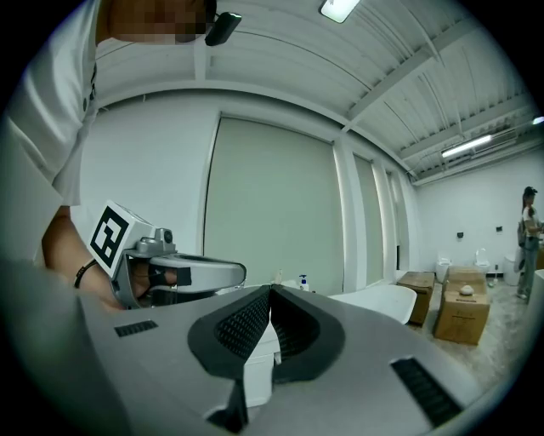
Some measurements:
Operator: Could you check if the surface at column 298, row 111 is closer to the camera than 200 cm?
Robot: yes
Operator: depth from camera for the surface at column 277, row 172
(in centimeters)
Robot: About 130.7 cm from the camera.
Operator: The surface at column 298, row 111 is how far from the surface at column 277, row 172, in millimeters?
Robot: The distance is about 927 mm.
